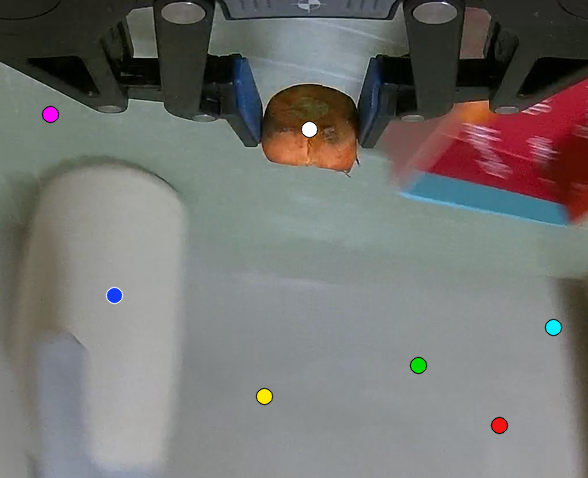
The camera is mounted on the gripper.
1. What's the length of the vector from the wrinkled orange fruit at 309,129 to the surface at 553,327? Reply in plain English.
The segment joining the wrinkled orange fruit at 309,129 and the surface at 553,327 has a length of 643 mm.
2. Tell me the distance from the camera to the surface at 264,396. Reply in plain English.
The z-distance from the camera to the surface at 264,396 is 415 mm.
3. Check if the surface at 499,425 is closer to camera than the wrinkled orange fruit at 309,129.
no
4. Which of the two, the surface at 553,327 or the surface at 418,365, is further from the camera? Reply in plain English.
Given the surface at 553,327 and the surface at 418,365, the farther one from the lens is the surface at 553,327.
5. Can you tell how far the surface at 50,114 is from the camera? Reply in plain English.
The distance from the camera to the surface at 50,114 is 244 mm.
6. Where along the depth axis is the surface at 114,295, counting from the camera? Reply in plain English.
The surface at 114,295 sits 256 mm from the camera.
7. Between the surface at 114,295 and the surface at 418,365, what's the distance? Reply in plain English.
Going straight from the surface at 114,295 to the surface at 418,365 covers 367 mm.
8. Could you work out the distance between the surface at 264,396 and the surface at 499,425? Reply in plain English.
The straight-line distance between the surface at 264,396 and the surface at 499,425 is 325 mm.
